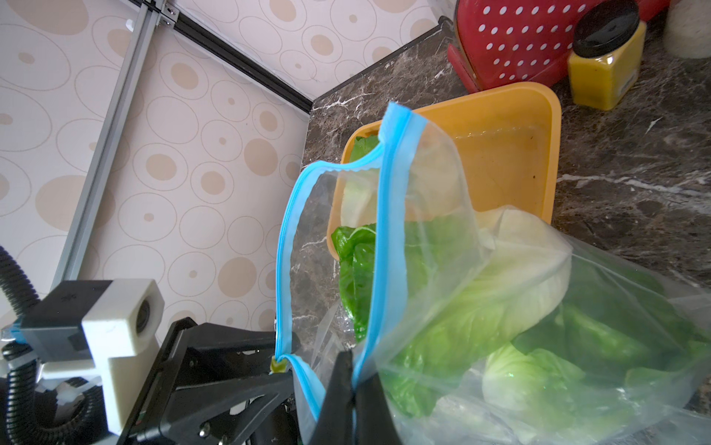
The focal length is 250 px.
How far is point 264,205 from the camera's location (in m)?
0.76

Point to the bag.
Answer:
[441, 184]

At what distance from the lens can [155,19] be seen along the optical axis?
0.55 meters

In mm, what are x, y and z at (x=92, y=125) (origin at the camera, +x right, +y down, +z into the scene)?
(-534, -180, 505)

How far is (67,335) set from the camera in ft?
0.39

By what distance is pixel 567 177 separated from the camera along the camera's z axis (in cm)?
30.4

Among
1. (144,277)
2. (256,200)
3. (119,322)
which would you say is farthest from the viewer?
(256,200)

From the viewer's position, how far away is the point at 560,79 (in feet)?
1.03

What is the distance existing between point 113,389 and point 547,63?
482 millimetres

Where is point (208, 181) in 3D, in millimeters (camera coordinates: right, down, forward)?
(-385, -97, 655)

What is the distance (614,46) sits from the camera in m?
0.22

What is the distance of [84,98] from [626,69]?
0.86m

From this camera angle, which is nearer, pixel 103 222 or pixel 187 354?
pixel 187 354

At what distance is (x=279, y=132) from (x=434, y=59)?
50.8cm

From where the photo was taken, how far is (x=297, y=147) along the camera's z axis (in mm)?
846

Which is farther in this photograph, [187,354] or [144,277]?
[144,277]

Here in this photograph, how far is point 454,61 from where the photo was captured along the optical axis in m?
0.41

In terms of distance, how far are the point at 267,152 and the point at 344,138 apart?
0.910 ft
